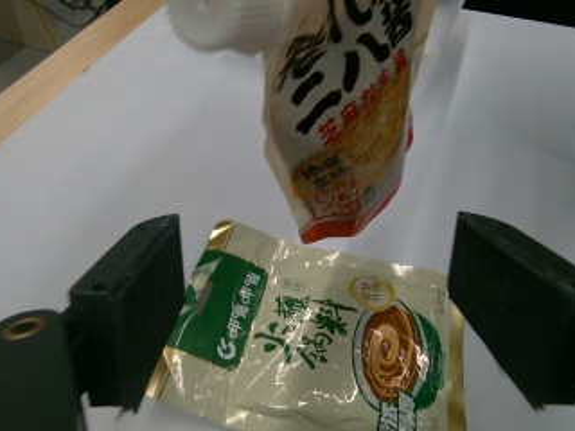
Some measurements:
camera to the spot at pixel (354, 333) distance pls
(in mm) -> 237 mm
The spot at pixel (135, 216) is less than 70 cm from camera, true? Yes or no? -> yes
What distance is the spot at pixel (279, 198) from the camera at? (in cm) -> 31 cm
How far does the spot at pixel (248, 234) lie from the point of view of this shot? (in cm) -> 28 cm
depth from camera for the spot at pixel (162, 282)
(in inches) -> 3 in
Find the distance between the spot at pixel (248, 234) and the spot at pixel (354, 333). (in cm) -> 10 cm
